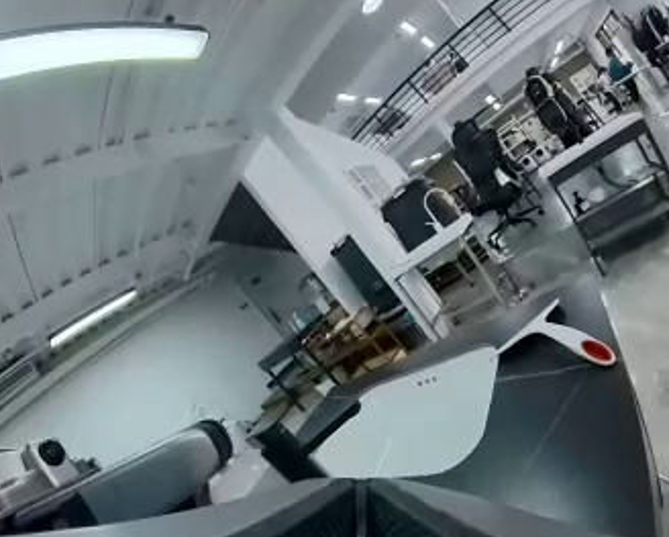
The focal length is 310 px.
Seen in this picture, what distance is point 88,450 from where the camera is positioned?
3.170 metres

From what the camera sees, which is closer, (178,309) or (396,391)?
(396,391)

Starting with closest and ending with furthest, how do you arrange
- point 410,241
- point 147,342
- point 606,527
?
point 606,527 < point 410,241 < point 147,342

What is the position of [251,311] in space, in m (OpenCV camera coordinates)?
(-1.515, 0.753, 5.565)

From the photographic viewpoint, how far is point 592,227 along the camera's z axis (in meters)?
1.812

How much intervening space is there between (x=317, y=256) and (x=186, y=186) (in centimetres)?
164.4

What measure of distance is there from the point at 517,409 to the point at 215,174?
3.654 m

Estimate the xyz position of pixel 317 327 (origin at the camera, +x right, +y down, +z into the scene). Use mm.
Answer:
(-187, 614, 3201)

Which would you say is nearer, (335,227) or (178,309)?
(335,227)

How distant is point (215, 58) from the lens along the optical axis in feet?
6.963

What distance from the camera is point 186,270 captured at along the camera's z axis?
14.744 feet

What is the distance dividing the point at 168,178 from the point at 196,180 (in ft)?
1.406

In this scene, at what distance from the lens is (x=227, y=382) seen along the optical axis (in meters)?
4.734

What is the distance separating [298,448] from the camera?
374 millimetres

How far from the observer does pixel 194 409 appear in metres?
4.247

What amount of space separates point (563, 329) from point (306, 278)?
4474mm

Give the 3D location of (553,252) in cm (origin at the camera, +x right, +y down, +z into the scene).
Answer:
(165.7, -18.2, 205.8)

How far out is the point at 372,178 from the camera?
4.675 metres

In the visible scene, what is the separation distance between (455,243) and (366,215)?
89.0 centimetres

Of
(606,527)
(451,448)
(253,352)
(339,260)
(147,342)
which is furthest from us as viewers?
(253,352)

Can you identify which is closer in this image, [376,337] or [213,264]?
[376,337]

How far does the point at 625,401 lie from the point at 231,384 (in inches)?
207.57

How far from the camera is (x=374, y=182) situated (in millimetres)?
4594
